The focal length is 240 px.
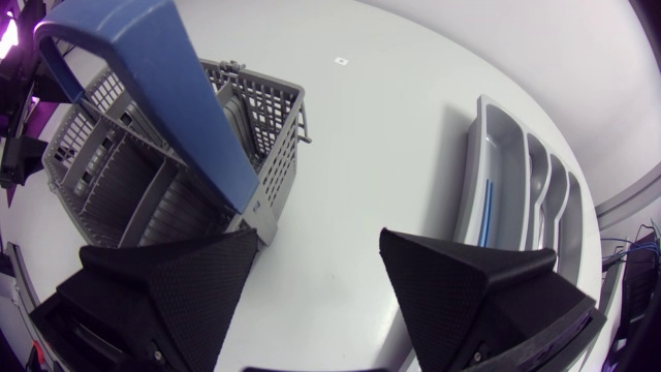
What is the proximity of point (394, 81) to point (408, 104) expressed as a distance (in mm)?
49

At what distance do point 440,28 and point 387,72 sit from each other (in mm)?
274

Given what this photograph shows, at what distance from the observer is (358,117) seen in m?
0.284

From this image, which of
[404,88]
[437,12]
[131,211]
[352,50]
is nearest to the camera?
[131,211]

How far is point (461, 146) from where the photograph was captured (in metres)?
0.283

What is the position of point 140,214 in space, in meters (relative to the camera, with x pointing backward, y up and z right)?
(-0.113, -0.025, -0.112)

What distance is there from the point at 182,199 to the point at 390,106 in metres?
0.269

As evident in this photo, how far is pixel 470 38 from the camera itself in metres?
0.400

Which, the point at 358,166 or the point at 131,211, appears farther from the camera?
the point at 358,166

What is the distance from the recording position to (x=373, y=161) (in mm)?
259

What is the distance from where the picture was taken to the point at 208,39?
34.0 cm

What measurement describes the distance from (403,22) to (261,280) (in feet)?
1.785

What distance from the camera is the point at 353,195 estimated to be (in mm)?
240

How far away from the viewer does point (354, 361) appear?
168 mm

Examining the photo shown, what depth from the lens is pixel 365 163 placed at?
10.12 inches

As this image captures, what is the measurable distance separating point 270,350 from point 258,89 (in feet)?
0.736

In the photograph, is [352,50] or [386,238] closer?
[386,238]

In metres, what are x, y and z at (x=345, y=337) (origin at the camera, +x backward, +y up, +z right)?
(-0.179, -0.151, 0.023)

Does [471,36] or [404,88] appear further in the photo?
[471,36]

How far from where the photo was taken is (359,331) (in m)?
0.182

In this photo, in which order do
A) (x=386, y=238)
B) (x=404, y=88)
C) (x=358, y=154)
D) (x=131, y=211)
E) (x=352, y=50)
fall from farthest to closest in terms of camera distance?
(x=352, y=50) → (x=404, y=88) → (x=358, y=154) → (x=131, y=211) → (x=386, y=238)

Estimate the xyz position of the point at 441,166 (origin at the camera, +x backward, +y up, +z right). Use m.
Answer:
(-0.265, 0.009, 0.149)

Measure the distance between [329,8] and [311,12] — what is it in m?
0.048
